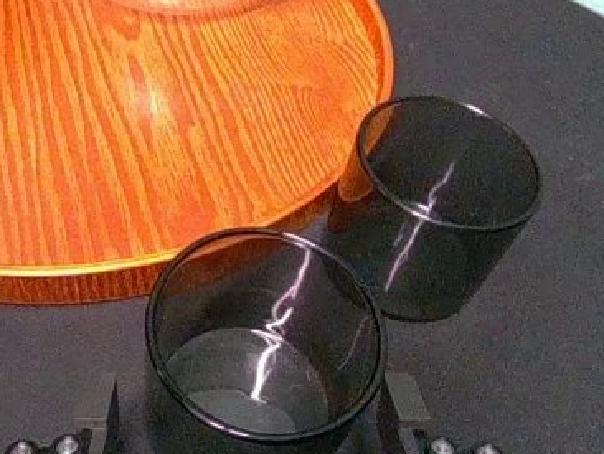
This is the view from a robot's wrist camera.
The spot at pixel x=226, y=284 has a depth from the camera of 216 mm.
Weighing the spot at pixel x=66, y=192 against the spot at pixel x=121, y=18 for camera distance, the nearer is the spot at pixel x=66, y=192.
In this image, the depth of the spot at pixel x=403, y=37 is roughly 376 mm.
